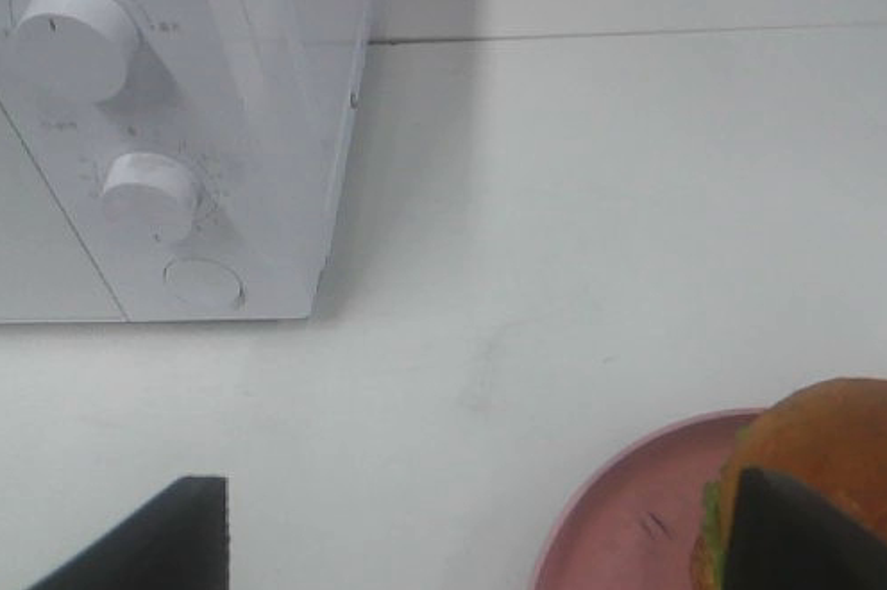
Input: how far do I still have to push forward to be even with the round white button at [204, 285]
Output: 11.4 inches from the fingertips.
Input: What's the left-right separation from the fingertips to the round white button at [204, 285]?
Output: It's 4.7 inches to the left.
